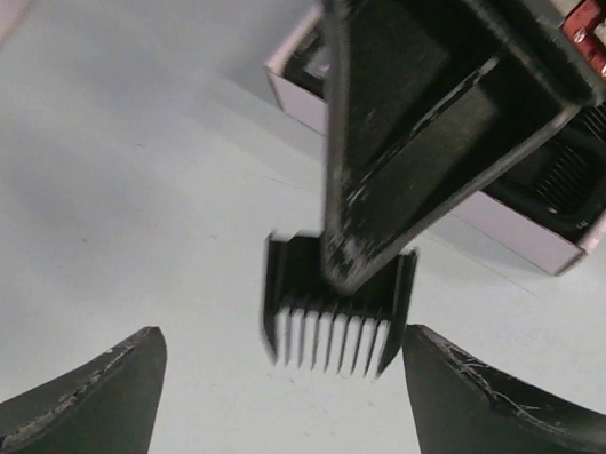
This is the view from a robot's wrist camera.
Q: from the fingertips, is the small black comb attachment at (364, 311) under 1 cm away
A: no
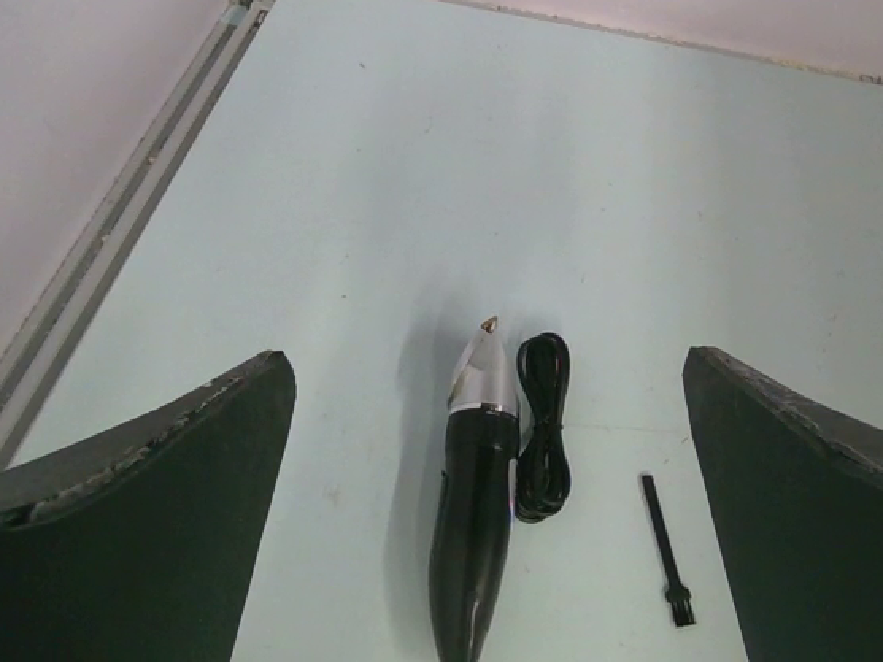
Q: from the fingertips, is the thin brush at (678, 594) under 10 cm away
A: no
